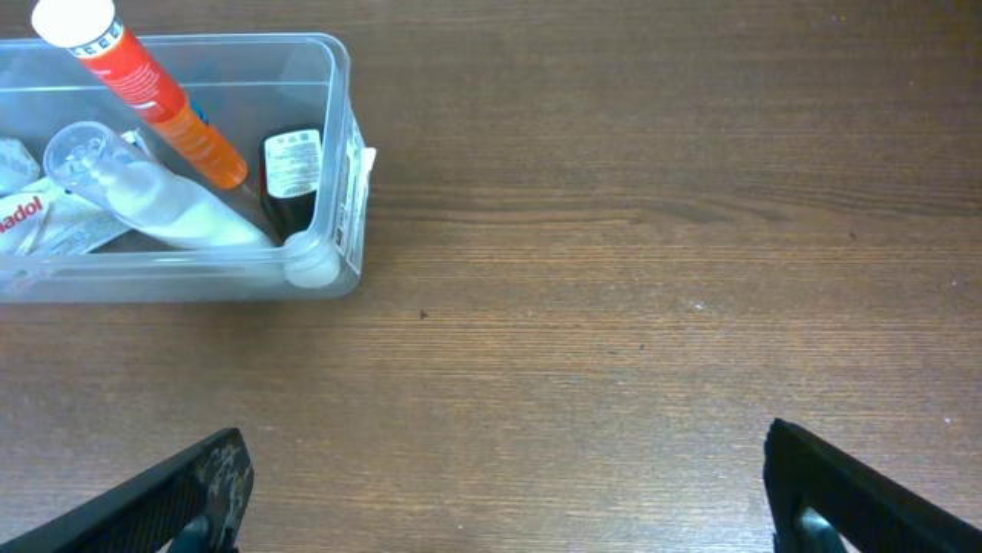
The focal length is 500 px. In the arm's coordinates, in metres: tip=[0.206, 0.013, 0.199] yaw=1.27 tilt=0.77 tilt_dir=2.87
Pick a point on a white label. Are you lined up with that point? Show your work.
White label: at (292, 148)
Going straight down, the gripper lands at: (497, 452)
Gap right in the picture: about -0.128 m
Gap up in the picture: about 0.179 m
Picture right, in the arm's axes = (cos(yaw), sin(yaw)) = (cos(1.27), sin(1.27)) = (0.296, 0.955)
Picture up, in the arm's axes = (-sin(yaw), cos(yaw)) = (-0.955, 0.296)
Move = gap right * picture right + gap up * picture up = -0.128 * (0.296, 0.955) + 0.179 * (-0.955, 0.296) = (-0.209, -0.069) m
New position = tip + move = (0.206, 0.013) + (-0.209, -0.069) = (-0.003, -0.056) m
Length of the move = sqrt((-0.209)^2 + (-0.069)^2) = 0.220 m
Lined up (within 0.02 m)? 0.220 >= 0.02, so no
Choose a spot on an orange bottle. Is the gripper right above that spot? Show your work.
Orange bottle: at (77, 23)
Going straight down, the gripper lands at: (497, 452)
Gap right in the picture: about -0.187 m
Gap up in the picture: about 0.181 m
Picture right, in the arm's axes = (cos(yaw), sin(yaw)) = (cos(1.27), sin(1.27)) = (0.296, 0.955)
Picture up, in the arm's axes = (-sin(yaw), cos(yaw)) = (-0.955, 0.296)
Move = gap right * picture right + gap up * picture up = -0.187 * (0.296, 0.955) + 0.181 * (-0.955, 0.296) = (-0.228, -0.125) m
New position = tip + move = (0.206, 0.013) + (-0.228, -0.125) = (-0.022, -0.112) m
Length of the move = sqrt((-0.228)^2 + (-0.125)^2) = 0.260 m
Lined up (within 0.02 m)? 0.260 >= 0.02, so no
